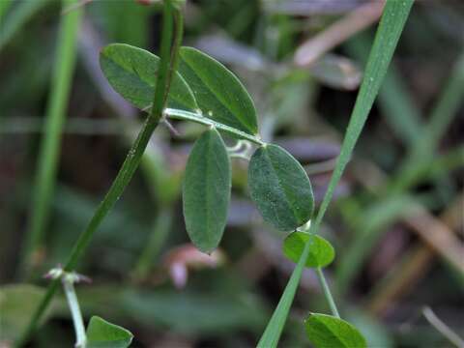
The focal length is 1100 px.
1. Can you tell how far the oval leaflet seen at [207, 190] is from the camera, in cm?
13.3 centimeters
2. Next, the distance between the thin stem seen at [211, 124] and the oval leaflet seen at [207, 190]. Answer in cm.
0.8 centimeters
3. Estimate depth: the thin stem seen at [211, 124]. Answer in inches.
5.2 inches
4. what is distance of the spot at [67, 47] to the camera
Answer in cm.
19.7 centimeters
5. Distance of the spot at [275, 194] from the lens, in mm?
133 millimeters
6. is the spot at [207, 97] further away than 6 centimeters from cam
Yes
